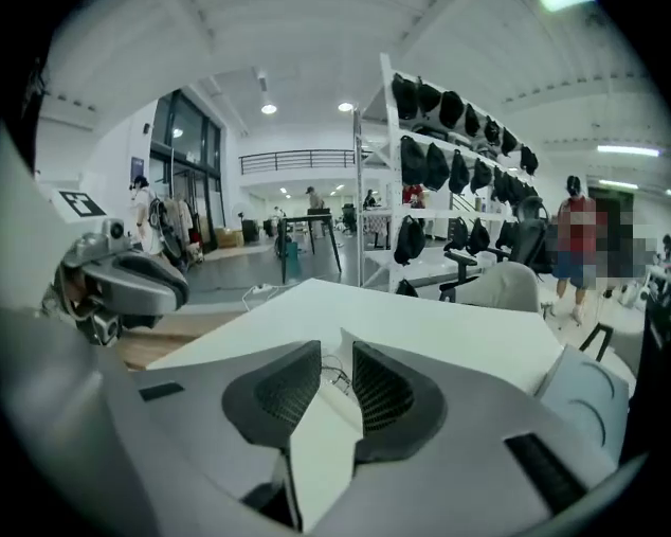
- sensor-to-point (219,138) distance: 435 centimeters
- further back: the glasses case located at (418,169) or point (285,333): Not in the image
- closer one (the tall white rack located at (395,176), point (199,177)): The tall white rack located at (395,176)
